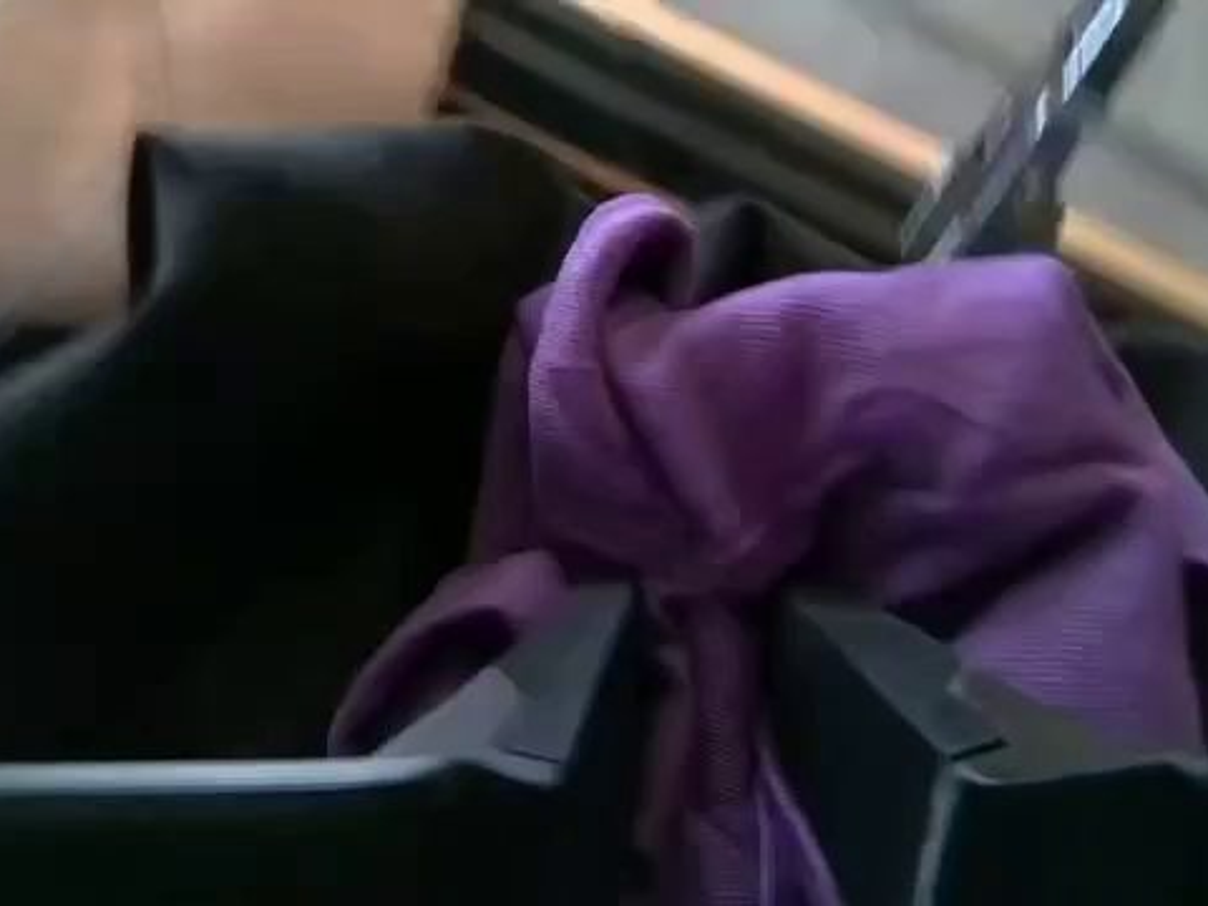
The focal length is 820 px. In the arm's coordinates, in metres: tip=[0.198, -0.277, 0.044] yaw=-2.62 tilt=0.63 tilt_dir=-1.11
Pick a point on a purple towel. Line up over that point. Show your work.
Purple towel: pixel (872, 431)
Where the gripper would land: (711, 594)
Offset right in the picture ≈ 0.015 m
Offset up in the picture ≈ 0.017 m
Picture right, in the arm's axes = (cos(yaw), sin(yaw)) = (cos(-2.62), sin(-2.62)) = (-0.867, -0.498)
Picture up, in the arm's axes = (-sin(yaw), cos(yaw)) = (0.498, -0.867)
Move = offset right × picture right + offset up × picture up = 0.015 × (-0.867, -0.498) + 0.017 × (0.498, -0.867) = (-0.005, -0.022) m
Target = tip + move = (0.198, -0.277) + (-0.005, -0.022) = (0.193, -0.299) m
Distance to move = √((-0.005)² + (-0.022)²) = 0.023 m
Lined up before moving (within 0.02 m)? 0.023 ≥ 0.02, so no
